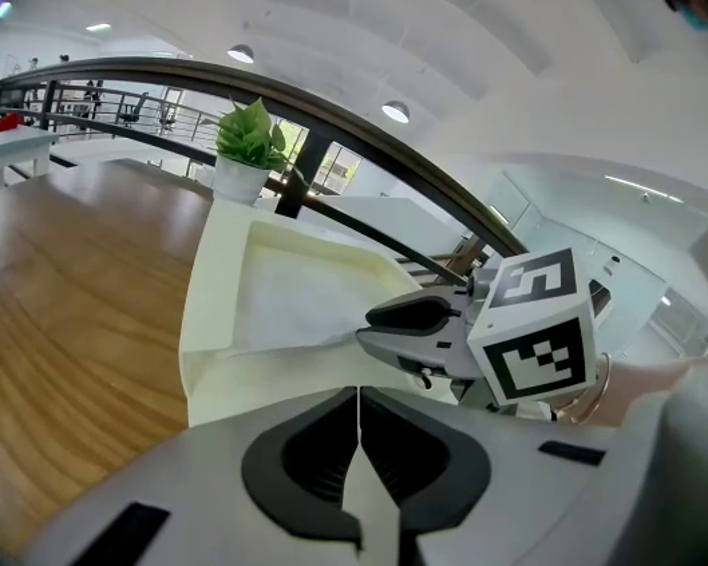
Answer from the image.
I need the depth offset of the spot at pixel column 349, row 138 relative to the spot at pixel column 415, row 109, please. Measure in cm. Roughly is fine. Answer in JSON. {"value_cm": -296}
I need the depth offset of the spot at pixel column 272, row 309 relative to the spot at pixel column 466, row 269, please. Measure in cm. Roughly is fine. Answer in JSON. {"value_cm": -192}
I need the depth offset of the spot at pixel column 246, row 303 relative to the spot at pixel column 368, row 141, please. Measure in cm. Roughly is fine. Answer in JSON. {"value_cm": -21}
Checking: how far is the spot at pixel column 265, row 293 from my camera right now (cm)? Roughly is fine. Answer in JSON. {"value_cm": 22}
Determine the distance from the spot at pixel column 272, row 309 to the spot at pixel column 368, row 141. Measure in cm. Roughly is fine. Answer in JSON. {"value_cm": 42}
